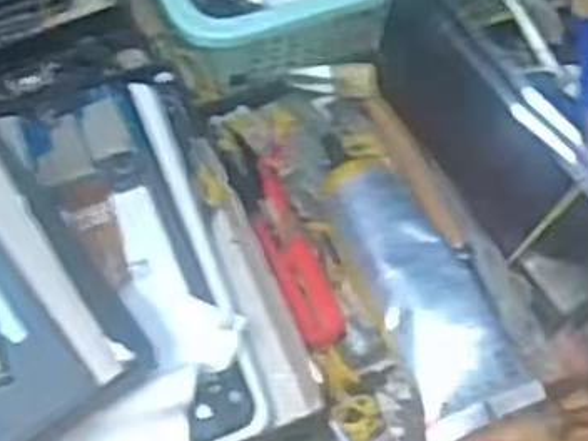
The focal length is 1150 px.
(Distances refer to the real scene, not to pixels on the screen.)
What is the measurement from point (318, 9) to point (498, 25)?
0.10m

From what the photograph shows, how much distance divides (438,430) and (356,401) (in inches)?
1.28

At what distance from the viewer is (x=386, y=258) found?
1.476 feet

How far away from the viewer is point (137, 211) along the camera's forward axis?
44.5cm

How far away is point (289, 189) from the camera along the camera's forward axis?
1.615 ft

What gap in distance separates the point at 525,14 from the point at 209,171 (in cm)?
15.7

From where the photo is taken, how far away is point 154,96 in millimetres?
483

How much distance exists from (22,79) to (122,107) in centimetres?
6.3

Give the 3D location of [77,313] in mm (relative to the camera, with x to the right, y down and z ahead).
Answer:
(-74, 32, 391)

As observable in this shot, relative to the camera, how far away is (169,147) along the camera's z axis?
470 millimetres

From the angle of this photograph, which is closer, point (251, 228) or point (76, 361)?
point (76, 361)

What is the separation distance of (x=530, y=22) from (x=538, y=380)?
163mm

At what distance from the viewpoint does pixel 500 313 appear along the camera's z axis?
1.465ft

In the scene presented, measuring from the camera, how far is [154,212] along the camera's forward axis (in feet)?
1.47

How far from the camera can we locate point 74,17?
537mm

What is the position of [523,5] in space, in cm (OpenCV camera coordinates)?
(10.1, -9.4, 51.1)

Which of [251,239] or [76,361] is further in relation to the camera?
[251,239]

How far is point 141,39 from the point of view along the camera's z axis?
20.82 inches

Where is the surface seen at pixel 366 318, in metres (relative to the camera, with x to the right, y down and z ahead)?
(0.028, 0.038, 0.453)

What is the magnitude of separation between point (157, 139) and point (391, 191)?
98 mm
